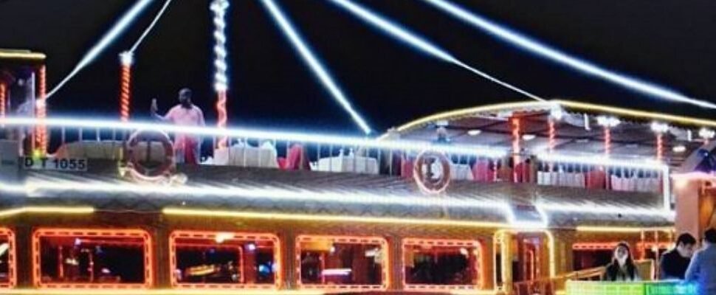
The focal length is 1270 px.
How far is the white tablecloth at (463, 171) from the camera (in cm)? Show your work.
Edge pixels: (451, 171), (472, 171)
Real size ≈ 33.2 cm
Apparent size = 472 - 451 = 21 px
Distance = focal length * real size / apparent size = 1270 * 33.2 / 21 = 2007.8 cm
